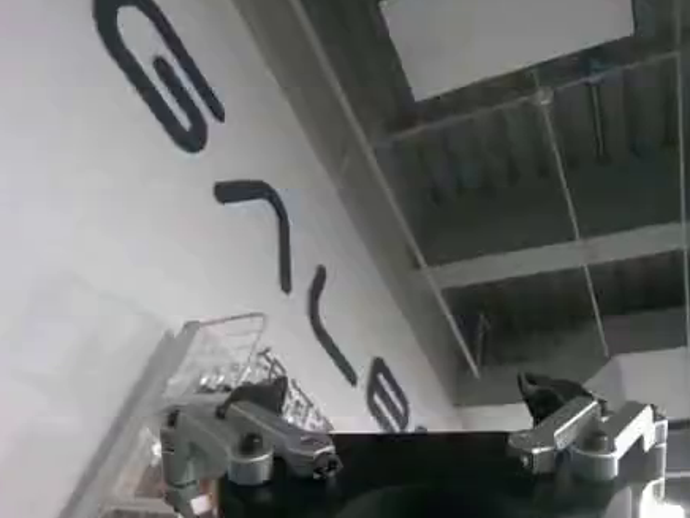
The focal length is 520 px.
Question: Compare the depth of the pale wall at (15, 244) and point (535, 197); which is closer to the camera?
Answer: the pale wall at (15, 244)

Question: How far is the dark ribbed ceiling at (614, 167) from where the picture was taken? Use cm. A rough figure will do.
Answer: 209cm

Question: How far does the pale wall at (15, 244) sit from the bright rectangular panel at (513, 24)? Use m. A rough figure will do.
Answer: 1.39m

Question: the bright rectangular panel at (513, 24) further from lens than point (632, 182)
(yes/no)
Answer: no

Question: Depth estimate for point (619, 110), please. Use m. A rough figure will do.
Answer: 1.92m

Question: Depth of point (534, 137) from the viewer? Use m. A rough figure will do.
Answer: 2.06m

